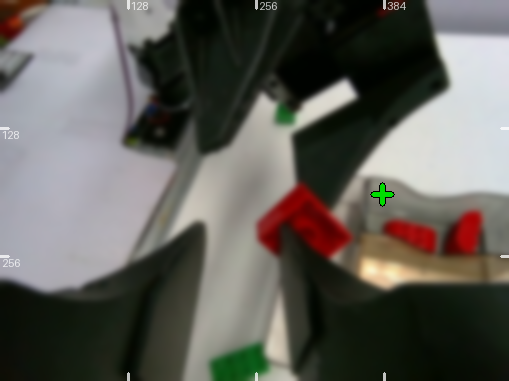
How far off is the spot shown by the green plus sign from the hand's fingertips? 11.8 inches
